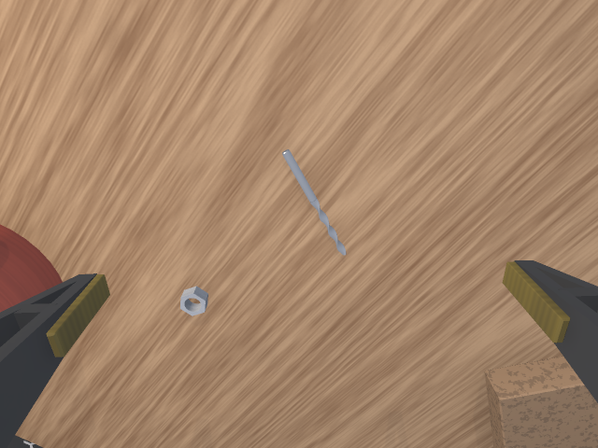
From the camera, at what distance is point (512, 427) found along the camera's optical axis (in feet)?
0.717

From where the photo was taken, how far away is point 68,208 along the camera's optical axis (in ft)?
0.617

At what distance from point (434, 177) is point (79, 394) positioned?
24.5 cm

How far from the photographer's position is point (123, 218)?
19.0 centimetres

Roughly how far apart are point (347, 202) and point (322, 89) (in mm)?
52

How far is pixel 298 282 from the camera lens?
8.02 inches

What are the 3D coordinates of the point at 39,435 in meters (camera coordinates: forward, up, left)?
(0.261, -0.141, 0.173)

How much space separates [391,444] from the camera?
25.8 cm

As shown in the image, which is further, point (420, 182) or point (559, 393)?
point (559, 393)

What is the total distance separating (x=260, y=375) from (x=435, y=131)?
16.8 centimetres

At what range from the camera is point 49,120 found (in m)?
0.170

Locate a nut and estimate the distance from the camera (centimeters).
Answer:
(191, 305), 20.8 centimeters

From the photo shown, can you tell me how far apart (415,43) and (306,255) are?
10.6 cm

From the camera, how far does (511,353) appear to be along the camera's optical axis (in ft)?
0.728

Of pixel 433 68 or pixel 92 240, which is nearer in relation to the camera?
pixel 433 68

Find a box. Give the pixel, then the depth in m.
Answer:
[541,406], 0.211 m

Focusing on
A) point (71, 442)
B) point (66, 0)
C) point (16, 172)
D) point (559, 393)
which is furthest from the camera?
point (71, 442)

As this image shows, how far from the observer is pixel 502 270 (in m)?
0.198

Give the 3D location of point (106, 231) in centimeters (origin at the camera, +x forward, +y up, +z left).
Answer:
(19.3, -0.4, 9.5)
